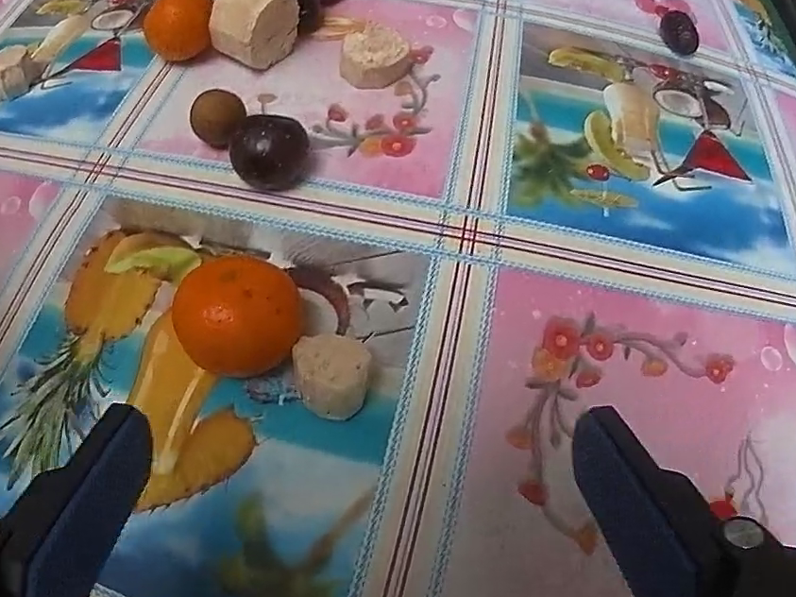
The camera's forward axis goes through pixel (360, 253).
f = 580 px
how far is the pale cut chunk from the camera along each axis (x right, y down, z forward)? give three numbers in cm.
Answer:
-0.7, 3.2, 14.8
